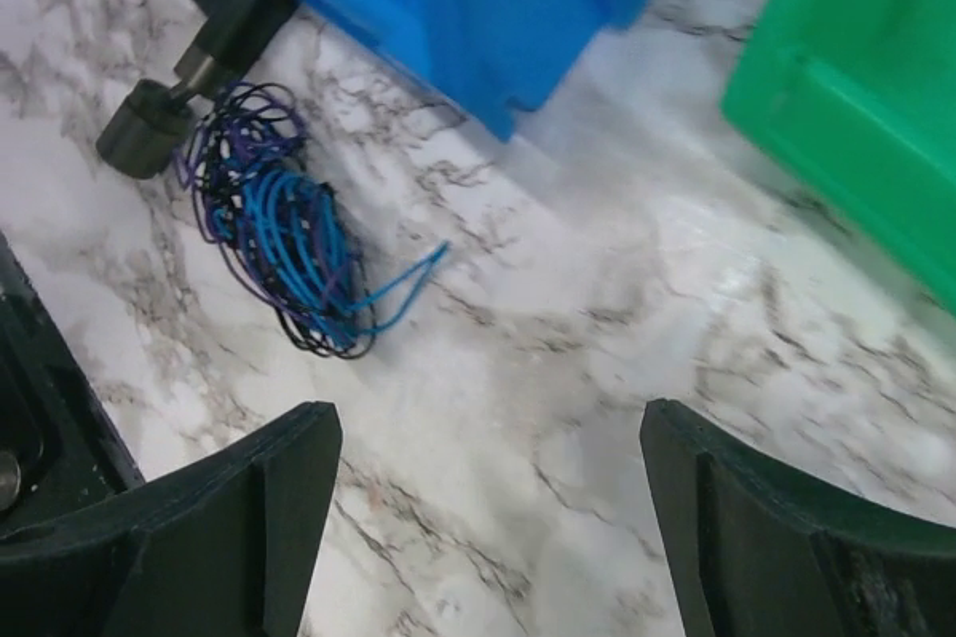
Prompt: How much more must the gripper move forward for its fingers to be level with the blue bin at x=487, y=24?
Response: approximately 9.9 centimeters

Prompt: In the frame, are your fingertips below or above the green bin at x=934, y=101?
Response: below

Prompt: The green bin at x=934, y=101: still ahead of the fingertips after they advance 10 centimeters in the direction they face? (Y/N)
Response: N

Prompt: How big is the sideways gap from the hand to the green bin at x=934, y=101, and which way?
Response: 12.9 centimeters to the right

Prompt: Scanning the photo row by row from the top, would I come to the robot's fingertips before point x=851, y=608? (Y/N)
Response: Y

